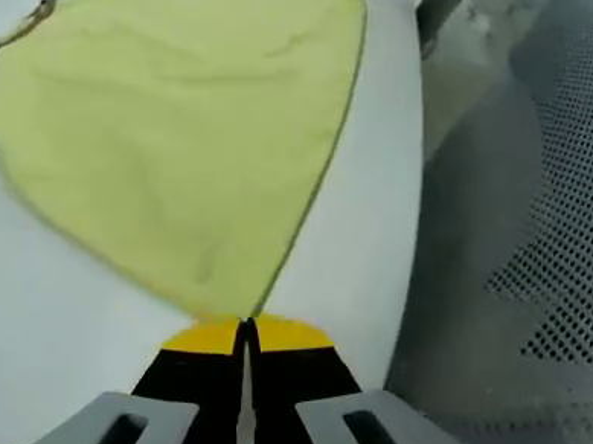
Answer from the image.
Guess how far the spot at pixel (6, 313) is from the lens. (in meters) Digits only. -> 0.123
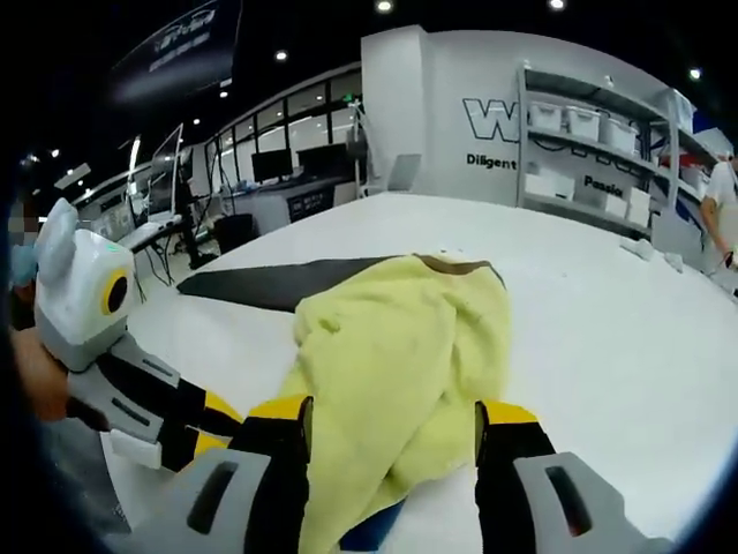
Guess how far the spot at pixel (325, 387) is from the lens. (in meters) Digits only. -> 0.180
